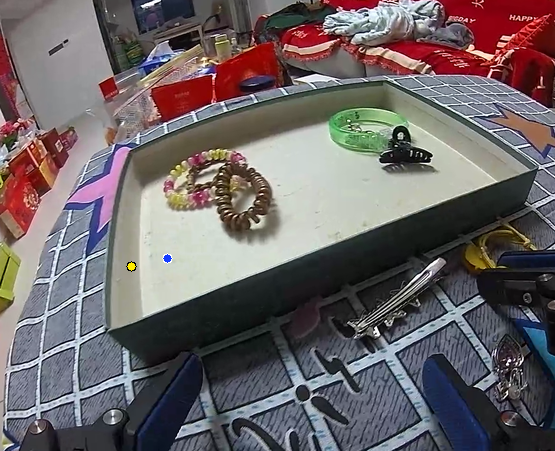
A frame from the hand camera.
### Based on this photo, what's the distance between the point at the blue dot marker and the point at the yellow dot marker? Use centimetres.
2.6

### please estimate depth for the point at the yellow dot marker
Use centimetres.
17.8

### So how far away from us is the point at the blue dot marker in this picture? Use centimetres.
19.1

